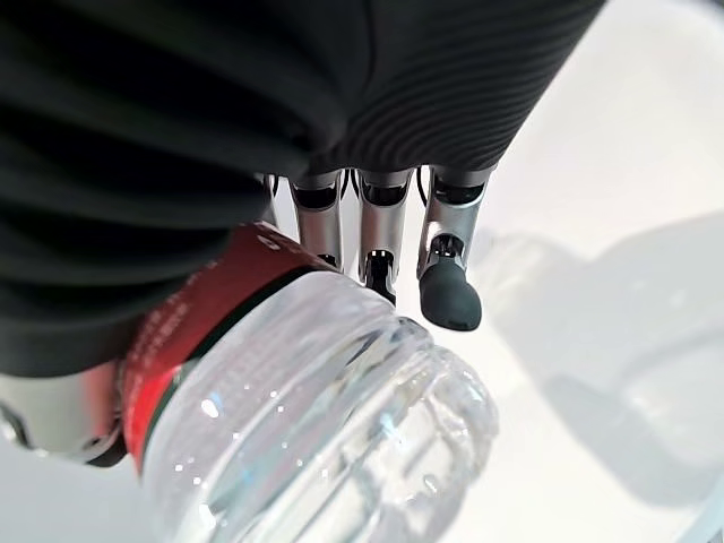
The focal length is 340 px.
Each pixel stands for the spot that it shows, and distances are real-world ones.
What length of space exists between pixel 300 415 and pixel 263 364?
0.013m

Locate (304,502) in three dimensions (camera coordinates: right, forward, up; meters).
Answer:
(-0.010, 0.069, -0.044)

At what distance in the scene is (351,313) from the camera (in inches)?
3.20

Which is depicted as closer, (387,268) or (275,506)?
(275,506)

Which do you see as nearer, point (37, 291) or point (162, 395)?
point (37, 291)

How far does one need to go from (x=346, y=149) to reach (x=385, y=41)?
26 millimetres

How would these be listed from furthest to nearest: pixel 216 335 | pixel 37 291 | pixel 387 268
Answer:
pixel 387 268, pixel 216 335, pixel 37 291

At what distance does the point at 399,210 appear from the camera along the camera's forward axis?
13.1 cm

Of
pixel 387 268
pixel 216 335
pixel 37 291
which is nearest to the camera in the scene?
pixel 37 291

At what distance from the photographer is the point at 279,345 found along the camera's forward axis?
0.244 ft

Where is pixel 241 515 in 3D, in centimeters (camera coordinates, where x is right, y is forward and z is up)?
(-2.2, 6.7, -4.5)

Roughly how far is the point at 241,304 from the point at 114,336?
0.026 metres

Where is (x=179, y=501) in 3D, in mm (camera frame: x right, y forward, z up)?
(-36, 71, -45)

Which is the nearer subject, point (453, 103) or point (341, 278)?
point (453, 103)

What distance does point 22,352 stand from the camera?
6.3cm

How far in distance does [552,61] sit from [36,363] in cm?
10.8

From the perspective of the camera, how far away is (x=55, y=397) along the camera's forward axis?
0.073 m

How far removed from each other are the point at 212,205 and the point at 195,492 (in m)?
0.058

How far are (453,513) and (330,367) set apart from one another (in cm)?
5.0

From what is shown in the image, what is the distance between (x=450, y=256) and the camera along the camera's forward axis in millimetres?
128

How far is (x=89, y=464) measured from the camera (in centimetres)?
9.4

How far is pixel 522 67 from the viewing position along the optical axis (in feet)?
0.181

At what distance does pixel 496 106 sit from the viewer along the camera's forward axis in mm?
63
